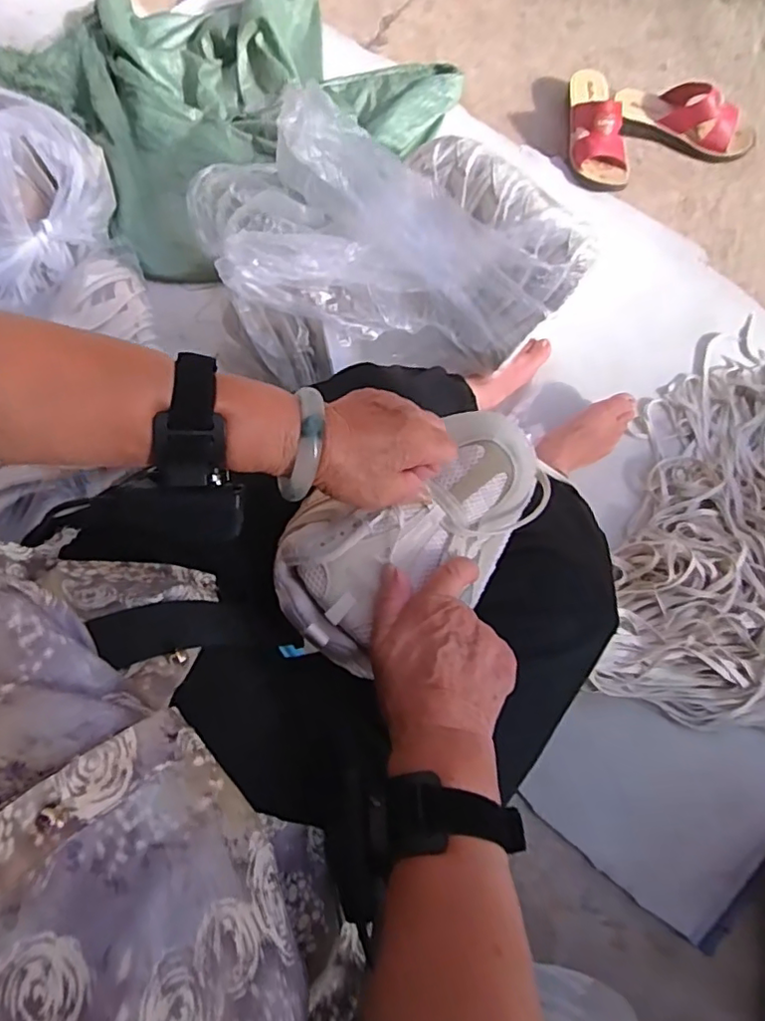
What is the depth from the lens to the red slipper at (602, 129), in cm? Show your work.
Opposite edges: (588, 69), (601, 188)
Actual span parallel to the image plane ≈ 20.1 cm
Apparent span = √((601 − 588)² + (188 − 69)²) = 120 px
Focal length ≈ 580 px
Distance from the camera = focal length × actual span / apparent span = 580 × 20.1 / 120 = 97.2 cm
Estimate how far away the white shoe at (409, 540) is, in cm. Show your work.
Opposite edges: (290, 623), (534, 447)
Actual span parallel to the image plane ≈ 21.6 cm
Apparent span = √((534 − 290)² + (623 − 447)²) = 301 px
Distance from the camera = focal length × actual span / apparent span = 580 × 21.6 / 301 = 41.6 cm
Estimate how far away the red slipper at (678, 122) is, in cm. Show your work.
Opposite edges: (622, 89), (750, 150)
Actual span parallel to the image plane ≈ 24.0 cm
Apparent span = √((750 − 622)² + (150 − 89)²) = 142 px
Distance from the camera = focal length × actual span / apparent span = 580 × 24.0 / 142 = 98.0 cm
